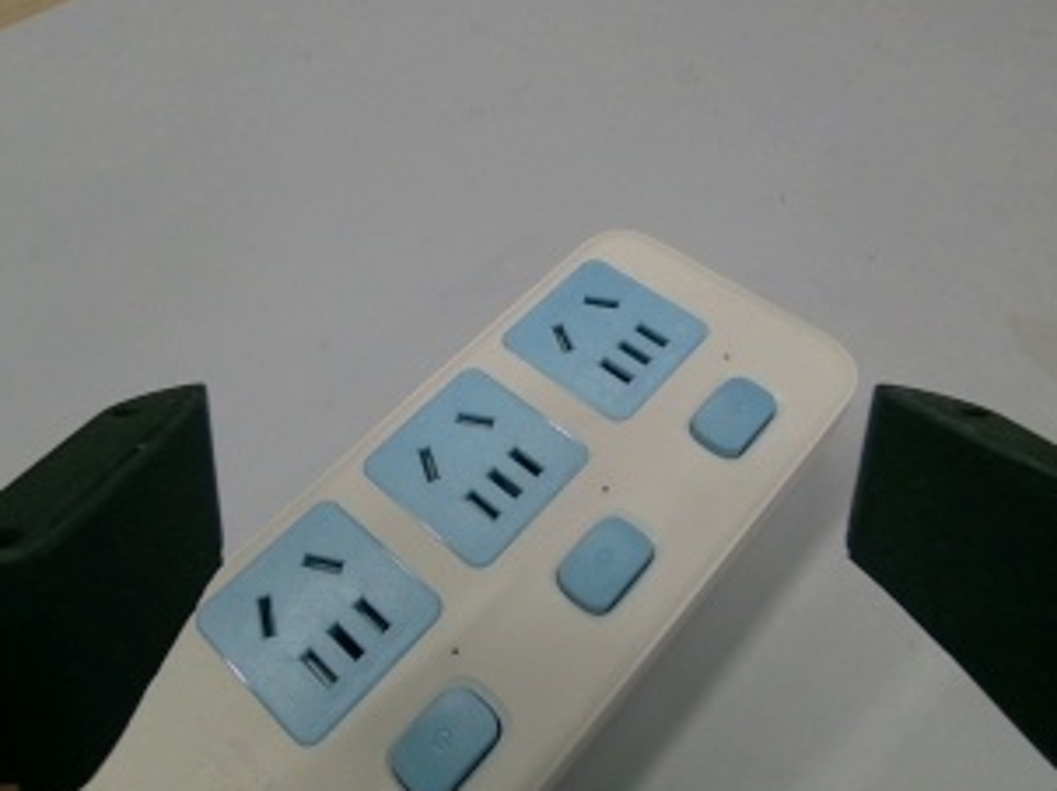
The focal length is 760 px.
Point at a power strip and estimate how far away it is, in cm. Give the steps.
Position in the image: (435, 621)
Endpoints: (323, 476), (611, 704)
Apparent span = √((611 − 323)² + (704 − 476)²) = 367 px
Real span ≈ 6.9 cm
Distance from the camera = focal length × real span ÷ apparent span = 760 × 6.9 ÷ 367 = 14.3 cm
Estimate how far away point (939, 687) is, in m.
0.15
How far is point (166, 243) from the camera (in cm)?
23.5
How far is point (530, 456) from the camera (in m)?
0.15
